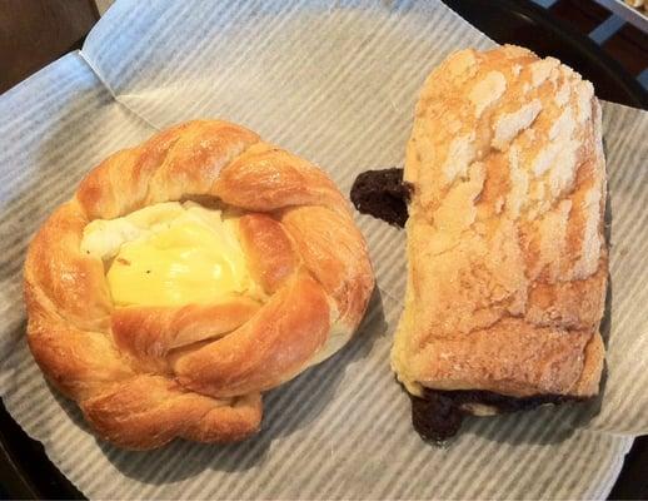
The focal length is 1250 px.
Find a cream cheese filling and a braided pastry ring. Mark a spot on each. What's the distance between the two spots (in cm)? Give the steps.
Cream cheese filling: pixel (170, 256), depth ≈ 41.5 cm
Braided pastry ring: pixel (195, 341), depth ≈ 40.0 cm
Gap in the image plane ≈ 2.9 cm
Depth gap = 41.5 − 40.0 = 1.5 cm
Straight-line distance = √(gap in the image plane² + depth gap²) = √(2.9² + 1.5²) = 3.3 cm
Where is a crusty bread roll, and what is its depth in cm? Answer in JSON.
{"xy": [504, 231], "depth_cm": 40.9}
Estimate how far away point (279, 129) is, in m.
0.479
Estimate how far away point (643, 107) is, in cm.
46.4
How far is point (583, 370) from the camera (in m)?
0.406
